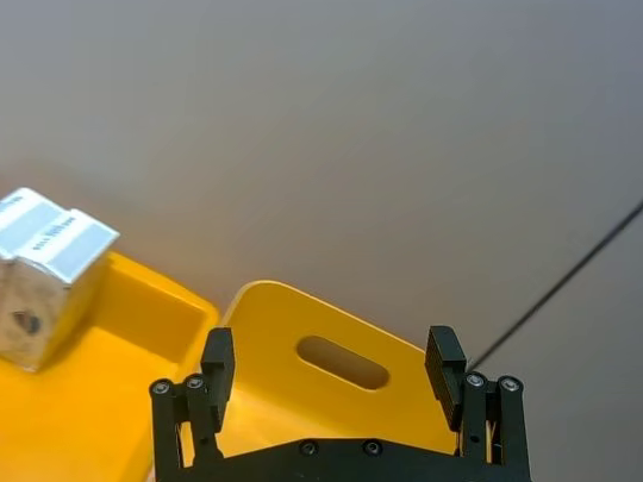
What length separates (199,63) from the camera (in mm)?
273

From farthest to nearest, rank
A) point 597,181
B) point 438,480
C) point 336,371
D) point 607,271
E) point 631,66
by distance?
point 336,371
point 607,271
point 597,181
point 631,66
point 438,480

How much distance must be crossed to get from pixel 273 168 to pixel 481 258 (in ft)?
0.497

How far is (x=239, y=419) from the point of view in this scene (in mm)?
372

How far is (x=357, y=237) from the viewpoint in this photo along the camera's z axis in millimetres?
321

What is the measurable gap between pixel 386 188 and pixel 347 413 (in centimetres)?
20.4

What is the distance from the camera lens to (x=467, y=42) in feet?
0.825

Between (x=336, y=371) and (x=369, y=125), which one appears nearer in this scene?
(x=369, y=125)

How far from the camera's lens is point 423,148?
28.4 cm

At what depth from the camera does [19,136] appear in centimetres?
31.3

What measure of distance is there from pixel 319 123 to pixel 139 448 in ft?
0.789

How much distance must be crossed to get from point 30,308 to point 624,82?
14.33 inches

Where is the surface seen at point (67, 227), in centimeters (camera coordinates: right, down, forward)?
(-16.5, -0.9, 29.5)

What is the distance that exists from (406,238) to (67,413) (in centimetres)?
26.0

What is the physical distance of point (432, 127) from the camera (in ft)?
0.908

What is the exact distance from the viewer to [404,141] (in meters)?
0.283

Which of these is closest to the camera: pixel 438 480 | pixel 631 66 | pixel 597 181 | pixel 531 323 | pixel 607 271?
pixel 438 480

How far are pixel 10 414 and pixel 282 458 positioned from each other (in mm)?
267

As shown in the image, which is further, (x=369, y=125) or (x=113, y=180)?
(x=113, y=180)

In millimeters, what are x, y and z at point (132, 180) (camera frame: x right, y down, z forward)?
(-131, -42, 320)

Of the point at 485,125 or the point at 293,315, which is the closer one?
the point at 485,125

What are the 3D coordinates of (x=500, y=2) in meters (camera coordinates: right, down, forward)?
(0.090, -0.121, 0.240)

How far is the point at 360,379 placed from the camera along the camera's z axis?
1.264 feet
